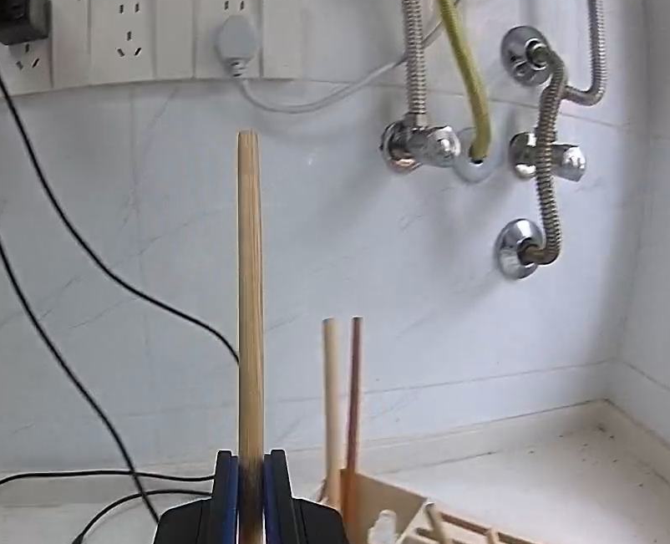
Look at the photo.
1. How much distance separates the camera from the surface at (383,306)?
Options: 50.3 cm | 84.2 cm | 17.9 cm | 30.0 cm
50.3 cm
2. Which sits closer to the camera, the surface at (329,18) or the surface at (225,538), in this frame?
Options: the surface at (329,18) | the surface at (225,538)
the surface at (225,538)
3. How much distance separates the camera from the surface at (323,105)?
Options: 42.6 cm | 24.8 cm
42.6 cm
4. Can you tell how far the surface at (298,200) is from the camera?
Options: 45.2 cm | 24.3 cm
45.2 cm
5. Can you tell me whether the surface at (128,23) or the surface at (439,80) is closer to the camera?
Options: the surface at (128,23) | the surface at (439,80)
the surface at (128,23)
